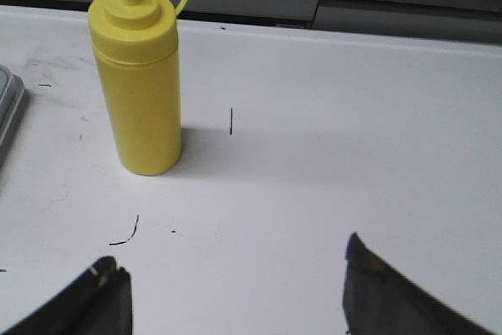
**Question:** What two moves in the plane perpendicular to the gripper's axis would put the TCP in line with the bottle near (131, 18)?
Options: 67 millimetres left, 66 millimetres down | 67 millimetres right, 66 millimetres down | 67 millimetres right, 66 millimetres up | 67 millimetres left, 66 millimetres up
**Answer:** 67 millimetres left, 66 millimetres up

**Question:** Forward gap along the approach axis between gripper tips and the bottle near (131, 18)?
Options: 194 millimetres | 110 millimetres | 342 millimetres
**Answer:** 194 millimetres

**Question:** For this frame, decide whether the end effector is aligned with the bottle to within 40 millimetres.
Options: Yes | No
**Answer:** No

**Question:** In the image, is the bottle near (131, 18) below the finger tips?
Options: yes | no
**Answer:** no

